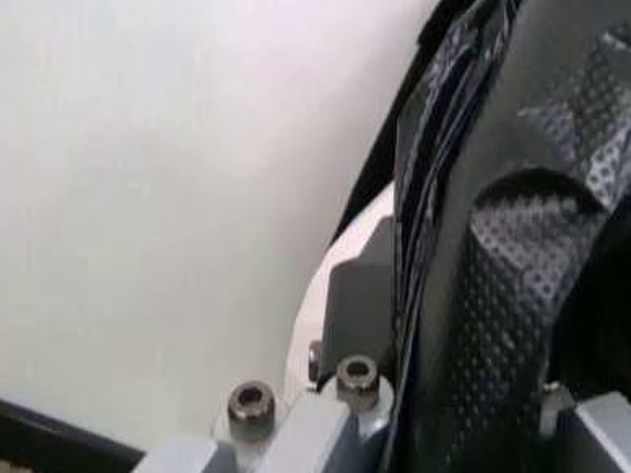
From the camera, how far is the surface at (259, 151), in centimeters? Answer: That's 42.0 cm.
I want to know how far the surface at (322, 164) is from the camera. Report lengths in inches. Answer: It's roughly 16.8 in from the lens.
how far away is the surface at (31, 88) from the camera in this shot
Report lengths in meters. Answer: It's about 0.394 m away.
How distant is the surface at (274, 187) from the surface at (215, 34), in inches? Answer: They're about 3.9 in apart.
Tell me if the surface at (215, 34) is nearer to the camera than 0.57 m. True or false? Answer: True
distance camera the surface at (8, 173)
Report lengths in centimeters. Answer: It's roughly 41.5 cm from the lens.
